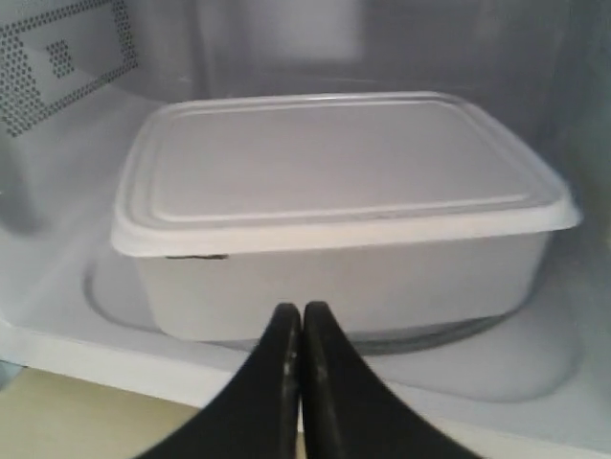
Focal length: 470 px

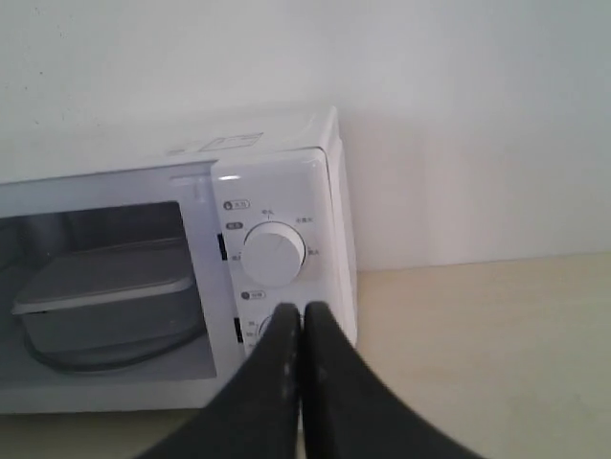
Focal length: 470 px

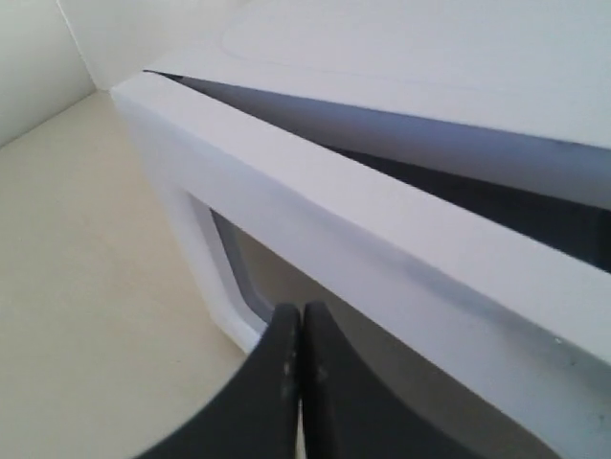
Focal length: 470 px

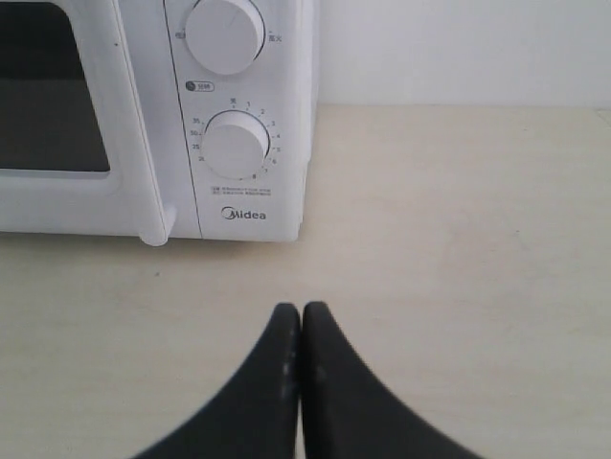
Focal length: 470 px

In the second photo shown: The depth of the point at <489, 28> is 57.9 cm.
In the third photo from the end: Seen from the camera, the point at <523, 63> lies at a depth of 59.0 cm.
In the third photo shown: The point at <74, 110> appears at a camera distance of 85.4 cm.
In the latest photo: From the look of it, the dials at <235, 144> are 32.2 cm from the camera.
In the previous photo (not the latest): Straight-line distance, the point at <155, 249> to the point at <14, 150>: 41.1 cm.
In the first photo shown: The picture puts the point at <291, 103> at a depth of 29.4 cm.
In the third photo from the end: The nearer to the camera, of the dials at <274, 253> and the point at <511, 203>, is the dials at <274, 253>.
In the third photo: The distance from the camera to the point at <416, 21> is 29.7 cm.
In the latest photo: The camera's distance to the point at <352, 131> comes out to 60.7 cm.
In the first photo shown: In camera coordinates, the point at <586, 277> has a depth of 23.5 cm.
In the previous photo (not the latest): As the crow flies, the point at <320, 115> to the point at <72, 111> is 75.4 cm.
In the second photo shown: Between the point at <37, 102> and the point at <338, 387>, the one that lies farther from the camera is the point at <37, 102>.
